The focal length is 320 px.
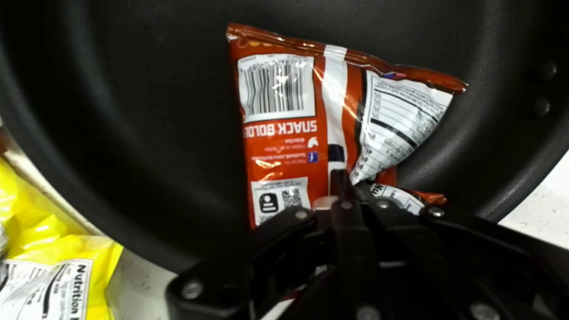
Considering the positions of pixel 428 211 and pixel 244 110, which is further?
pixel 244 110

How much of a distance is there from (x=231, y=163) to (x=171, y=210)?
0.045m

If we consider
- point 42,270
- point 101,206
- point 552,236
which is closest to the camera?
point 101,206

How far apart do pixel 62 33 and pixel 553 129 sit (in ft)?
0.831

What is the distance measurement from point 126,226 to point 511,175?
208mm

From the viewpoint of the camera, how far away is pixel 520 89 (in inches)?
7.50

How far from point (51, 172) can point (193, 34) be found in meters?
0.097

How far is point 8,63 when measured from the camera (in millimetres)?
129

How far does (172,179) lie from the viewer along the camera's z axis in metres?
0.200

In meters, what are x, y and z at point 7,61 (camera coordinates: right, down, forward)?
(-0.111, -0.038, 0.129)

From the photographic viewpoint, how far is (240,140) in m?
0.201

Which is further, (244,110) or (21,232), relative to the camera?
(21,232)

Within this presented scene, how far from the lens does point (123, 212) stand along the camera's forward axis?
0.521 feet

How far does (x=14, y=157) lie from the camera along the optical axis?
0.641ft

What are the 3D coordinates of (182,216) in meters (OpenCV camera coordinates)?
(-0.063, 0.036, 0.192)

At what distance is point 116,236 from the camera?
0.508 ft

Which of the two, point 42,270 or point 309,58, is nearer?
point 309,58

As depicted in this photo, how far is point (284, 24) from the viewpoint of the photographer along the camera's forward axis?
7.19 inches

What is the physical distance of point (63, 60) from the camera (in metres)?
0.157

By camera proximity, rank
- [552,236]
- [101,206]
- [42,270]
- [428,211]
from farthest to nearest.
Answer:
[552,236], [42,270], [101,206], [428,211]

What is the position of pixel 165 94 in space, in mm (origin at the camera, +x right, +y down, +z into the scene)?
(-70, -36, 186)

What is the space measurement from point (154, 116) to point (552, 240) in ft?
1.085

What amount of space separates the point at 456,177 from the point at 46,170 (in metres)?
0.224
